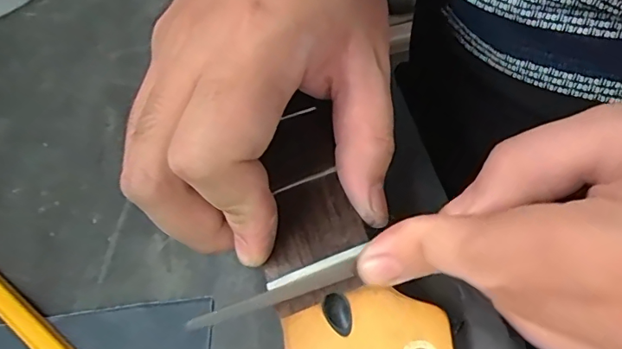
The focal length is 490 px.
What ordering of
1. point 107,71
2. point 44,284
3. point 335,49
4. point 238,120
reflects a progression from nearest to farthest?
point 238,120, point 335,49, point 44,284, point 107,71

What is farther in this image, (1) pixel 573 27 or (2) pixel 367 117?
(1) pixel 573 27

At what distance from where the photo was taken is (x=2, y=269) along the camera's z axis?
0.786 ft

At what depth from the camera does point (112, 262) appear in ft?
0.76

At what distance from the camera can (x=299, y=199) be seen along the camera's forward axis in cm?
19.5

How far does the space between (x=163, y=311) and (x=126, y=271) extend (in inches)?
1.14

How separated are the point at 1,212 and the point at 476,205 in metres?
0.22

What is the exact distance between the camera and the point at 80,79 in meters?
0.30

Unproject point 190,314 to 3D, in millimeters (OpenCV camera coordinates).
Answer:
(-47, 57, 210)

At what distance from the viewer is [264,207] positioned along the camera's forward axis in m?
0.17

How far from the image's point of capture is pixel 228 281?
0.21 m

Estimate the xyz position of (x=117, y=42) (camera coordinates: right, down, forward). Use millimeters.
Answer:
(-110, -77, 308)

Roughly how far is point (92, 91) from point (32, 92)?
0.04 metres

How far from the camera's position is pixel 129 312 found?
0.21 metres

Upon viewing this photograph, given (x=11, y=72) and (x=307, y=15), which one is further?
(x=11, y=72)

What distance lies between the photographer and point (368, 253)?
0.543ft

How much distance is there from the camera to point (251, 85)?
0.16 m

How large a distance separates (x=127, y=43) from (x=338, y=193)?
183 mm

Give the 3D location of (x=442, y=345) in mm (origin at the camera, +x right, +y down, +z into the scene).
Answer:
(47, 60, 169)

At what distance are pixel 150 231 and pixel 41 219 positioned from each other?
55mm

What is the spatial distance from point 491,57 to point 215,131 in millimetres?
189

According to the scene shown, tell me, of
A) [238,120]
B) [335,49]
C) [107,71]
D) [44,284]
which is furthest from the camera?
[107,71]

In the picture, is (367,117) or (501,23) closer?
(367,117)
